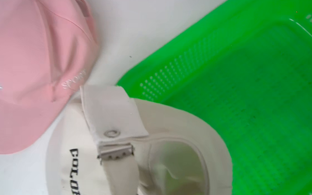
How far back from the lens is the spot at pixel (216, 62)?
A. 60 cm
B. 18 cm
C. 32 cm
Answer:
C.
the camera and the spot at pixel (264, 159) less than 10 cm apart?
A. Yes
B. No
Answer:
B.
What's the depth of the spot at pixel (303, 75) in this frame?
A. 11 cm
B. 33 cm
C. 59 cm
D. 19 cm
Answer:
B.
